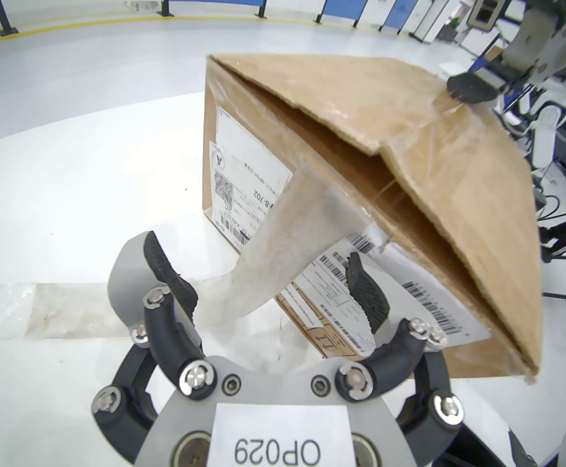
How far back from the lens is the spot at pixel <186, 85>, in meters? 1.510 meters.
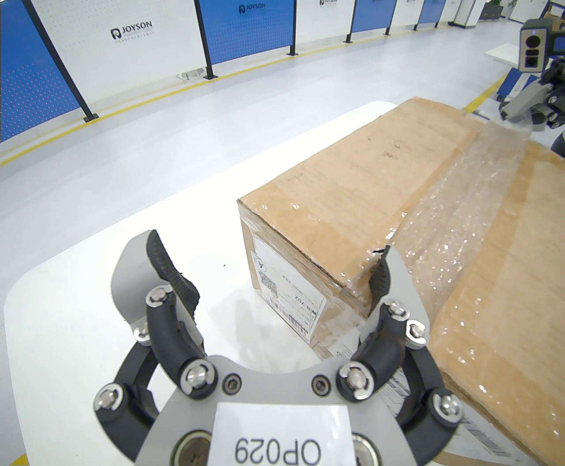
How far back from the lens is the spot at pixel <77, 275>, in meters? 0.300 meters.
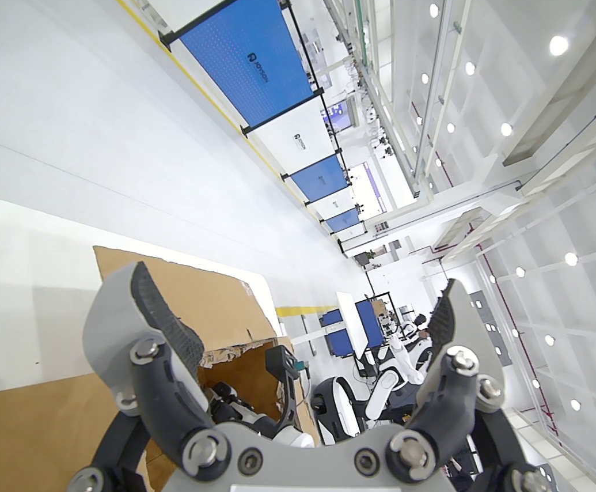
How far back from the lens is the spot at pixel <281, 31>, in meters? 2.694 meters.
